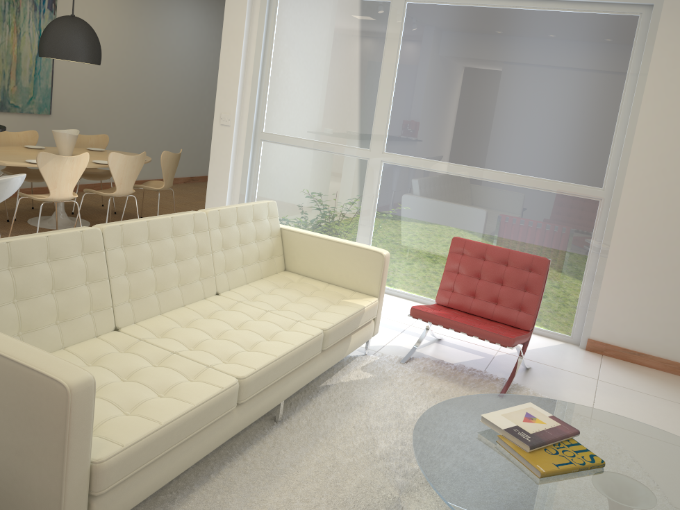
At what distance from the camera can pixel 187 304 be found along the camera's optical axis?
340cm

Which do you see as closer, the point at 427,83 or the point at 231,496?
the point at 231,496

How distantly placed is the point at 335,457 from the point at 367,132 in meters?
3.31

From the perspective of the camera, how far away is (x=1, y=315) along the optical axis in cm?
242

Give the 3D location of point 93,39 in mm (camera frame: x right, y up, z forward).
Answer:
(-2485, 2168, 6051)

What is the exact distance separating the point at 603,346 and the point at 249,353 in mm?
3172

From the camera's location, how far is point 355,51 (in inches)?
214

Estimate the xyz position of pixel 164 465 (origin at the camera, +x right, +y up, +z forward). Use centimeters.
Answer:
(-64, -77, 231)

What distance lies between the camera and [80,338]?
2.75 metres

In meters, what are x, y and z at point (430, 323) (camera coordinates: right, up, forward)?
(0.58, -0.44, 4.01)

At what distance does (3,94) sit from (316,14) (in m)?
3.98

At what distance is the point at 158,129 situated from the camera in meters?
9.43

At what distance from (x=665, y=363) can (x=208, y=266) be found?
349 centimetres

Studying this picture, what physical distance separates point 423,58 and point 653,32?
176 centimetres

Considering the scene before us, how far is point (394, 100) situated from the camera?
17.6 ft

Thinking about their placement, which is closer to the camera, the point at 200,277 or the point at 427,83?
the point at 200,277

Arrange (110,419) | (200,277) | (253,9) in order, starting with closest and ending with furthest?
(110,419)
(200,277)
(253,9)

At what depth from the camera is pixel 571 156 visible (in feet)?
15.8

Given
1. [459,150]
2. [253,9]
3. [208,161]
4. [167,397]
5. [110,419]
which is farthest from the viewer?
[208,161]

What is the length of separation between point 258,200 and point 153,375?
3.73m

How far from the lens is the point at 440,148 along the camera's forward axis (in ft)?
17.2

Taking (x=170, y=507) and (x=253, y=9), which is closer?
(x=170, y=507)

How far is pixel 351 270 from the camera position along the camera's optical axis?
4107 millimetres
